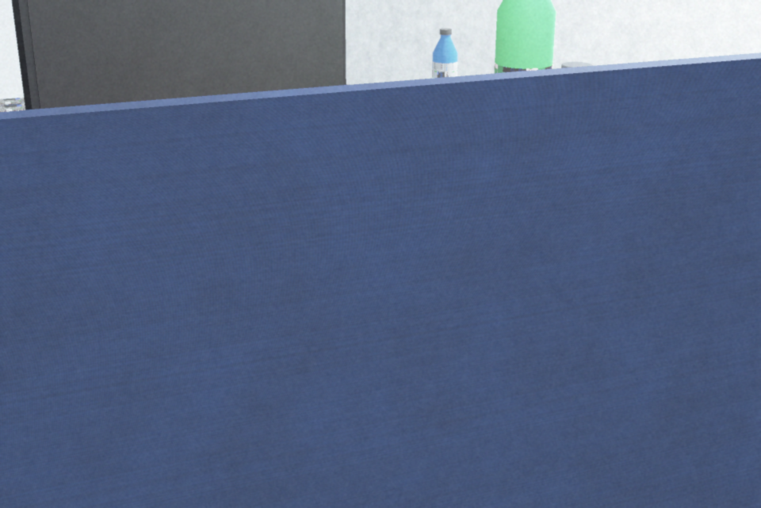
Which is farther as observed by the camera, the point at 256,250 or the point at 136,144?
the point at 256,250

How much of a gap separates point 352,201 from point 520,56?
843 mm

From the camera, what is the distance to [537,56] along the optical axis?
4.955ft

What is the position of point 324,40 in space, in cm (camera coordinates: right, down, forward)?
(-7.0, -26.9, 128.6)

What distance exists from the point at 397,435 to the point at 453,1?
4436mm

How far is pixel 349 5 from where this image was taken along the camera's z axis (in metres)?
5.578

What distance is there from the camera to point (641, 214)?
0.836 meters

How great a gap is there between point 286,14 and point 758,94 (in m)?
0.573

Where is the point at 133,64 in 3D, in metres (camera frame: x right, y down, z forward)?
(-0.235, -0.180, 0.970)

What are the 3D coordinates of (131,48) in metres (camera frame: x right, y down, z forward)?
(-0.235, -0.195, 0.965)

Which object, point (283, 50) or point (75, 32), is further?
point (283, 50)

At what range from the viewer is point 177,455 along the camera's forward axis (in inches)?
29.86

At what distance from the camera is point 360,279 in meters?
0.762

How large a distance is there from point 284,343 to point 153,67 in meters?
0.376

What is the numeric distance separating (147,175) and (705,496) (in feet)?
2.056

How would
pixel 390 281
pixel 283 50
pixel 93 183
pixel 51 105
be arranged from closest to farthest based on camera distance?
pixel 93 183, pixel 390 281, pixel 51 105, pixel 283 50

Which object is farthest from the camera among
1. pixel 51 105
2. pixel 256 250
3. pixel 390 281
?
pixel 51 105

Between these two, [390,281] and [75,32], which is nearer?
[390,281]

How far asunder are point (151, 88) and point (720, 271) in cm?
56.2

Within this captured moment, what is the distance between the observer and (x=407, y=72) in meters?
5.387

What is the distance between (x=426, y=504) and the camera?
0.861 m

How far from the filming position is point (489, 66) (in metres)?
4.962

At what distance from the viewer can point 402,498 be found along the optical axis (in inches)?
33.44
